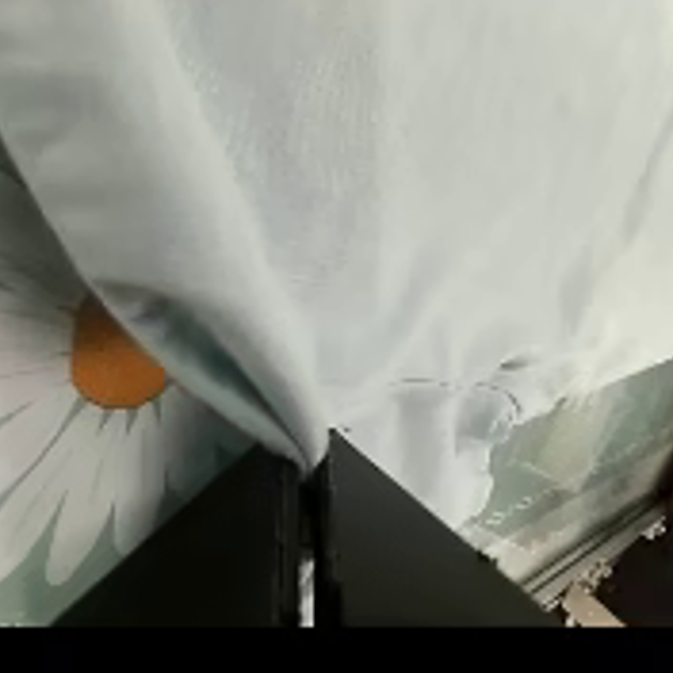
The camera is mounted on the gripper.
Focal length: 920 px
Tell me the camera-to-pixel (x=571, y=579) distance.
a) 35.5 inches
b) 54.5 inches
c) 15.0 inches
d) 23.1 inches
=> d
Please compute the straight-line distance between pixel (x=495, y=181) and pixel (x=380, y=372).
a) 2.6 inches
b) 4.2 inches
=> a
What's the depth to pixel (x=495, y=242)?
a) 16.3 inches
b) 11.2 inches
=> b
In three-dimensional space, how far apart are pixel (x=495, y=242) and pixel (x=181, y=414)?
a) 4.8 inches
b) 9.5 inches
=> a
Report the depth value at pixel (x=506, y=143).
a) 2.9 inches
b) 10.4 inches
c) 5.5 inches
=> b
